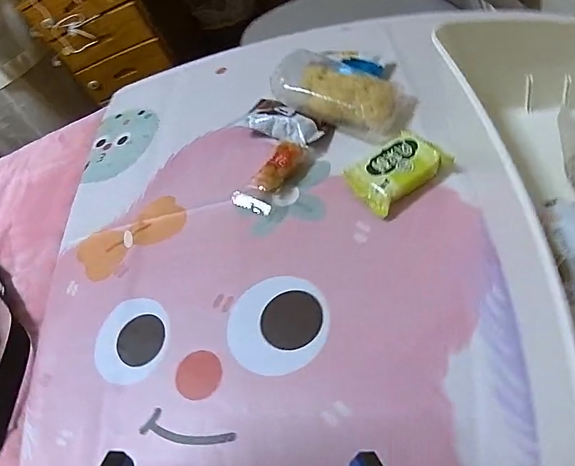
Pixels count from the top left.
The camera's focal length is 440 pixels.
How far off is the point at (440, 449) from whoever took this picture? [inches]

About 8.0 in.

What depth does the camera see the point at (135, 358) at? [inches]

About 11.4 in.

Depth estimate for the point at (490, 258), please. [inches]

About 10.3 in.

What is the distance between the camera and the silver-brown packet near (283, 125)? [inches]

About 14.2 in.

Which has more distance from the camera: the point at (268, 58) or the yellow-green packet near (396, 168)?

The point at (268, 58).

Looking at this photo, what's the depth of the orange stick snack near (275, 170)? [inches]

About 13.1 in.

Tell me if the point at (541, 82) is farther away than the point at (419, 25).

No.

